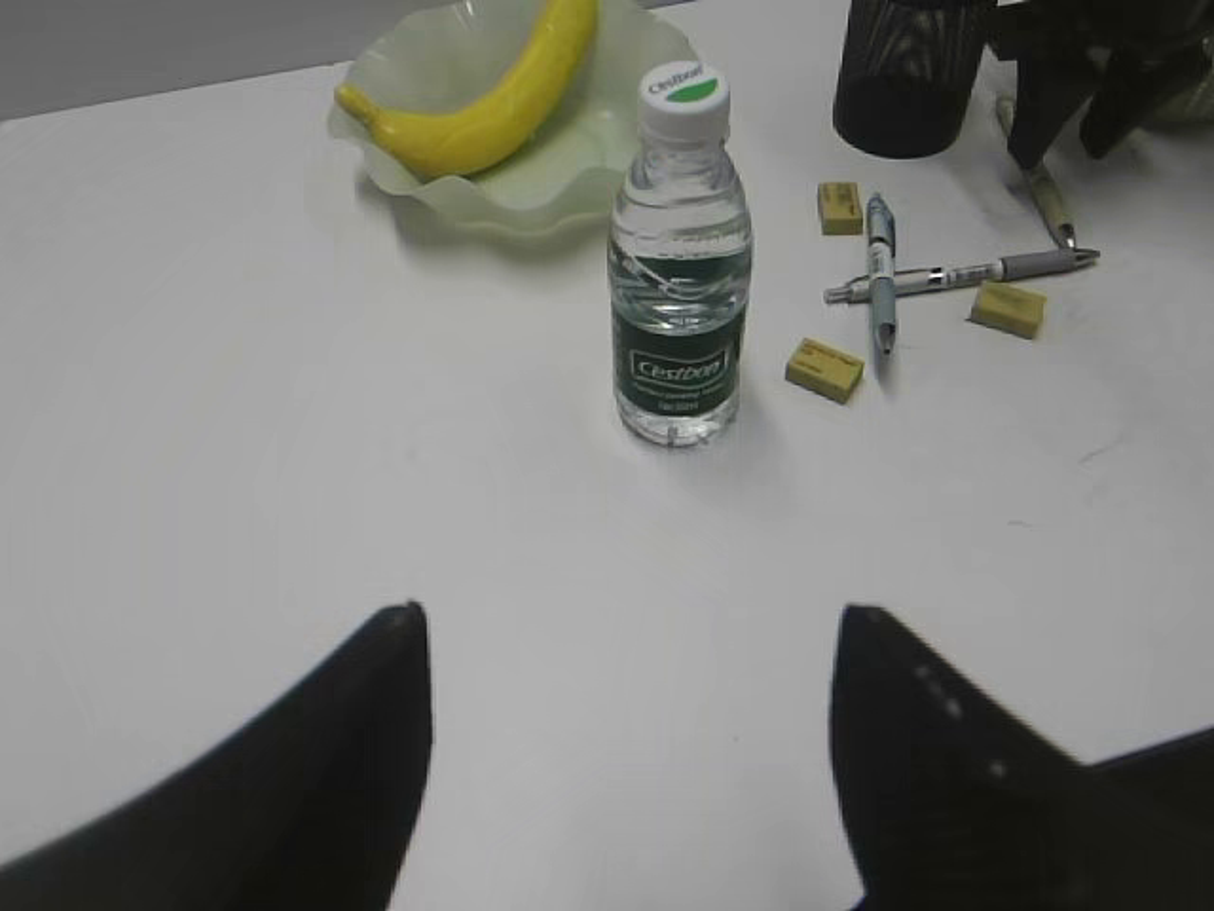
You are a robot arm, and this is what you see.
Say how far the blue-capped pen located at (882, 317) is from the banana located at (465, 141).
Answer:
About 10.3 inches apart.
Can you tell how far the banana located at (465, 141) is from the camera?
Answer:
It's roughly 21.5 inches from the lens.
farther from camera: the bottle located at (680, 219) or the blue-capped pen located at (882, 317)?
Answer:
I think the blue-capped pen.
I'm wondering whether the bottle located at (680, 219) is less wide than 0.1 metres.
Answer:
yes
